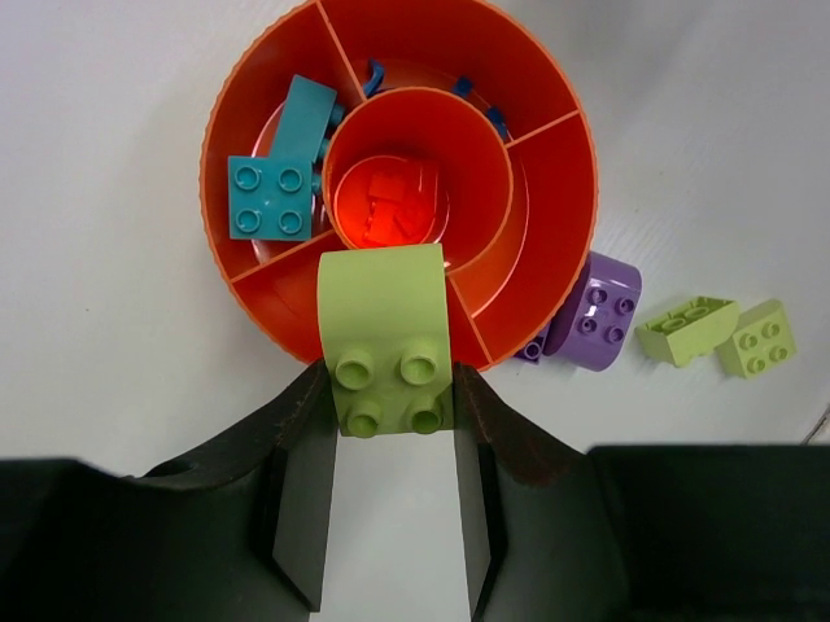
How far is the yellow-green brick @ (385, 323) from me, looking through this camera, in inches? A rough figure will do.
Looks like 5 in.
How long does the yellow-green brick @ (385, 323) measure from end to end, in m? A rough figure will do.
I'd say 0.05 m.
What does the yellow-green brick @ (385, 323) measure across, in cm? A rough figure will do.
Close to 3 cm.
